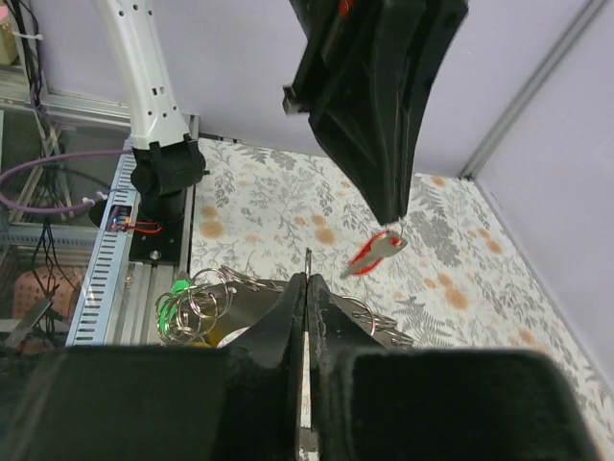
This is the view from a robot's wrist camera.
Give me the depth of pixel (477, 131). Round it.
The camera is 95 centimeters from pixel (477, 131).
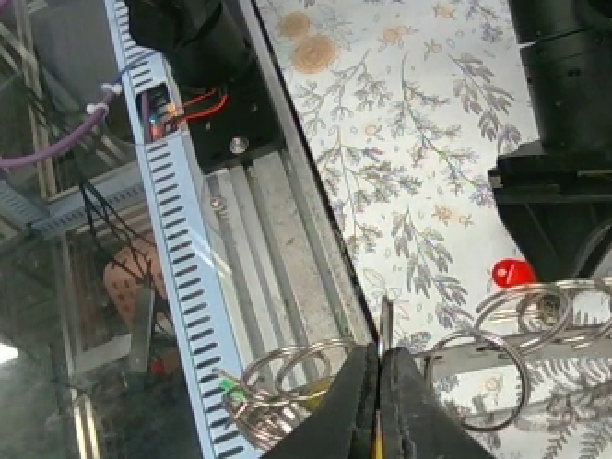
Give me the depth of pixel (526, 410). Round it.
The camera is 43 centimeters from pixel (526, 410).
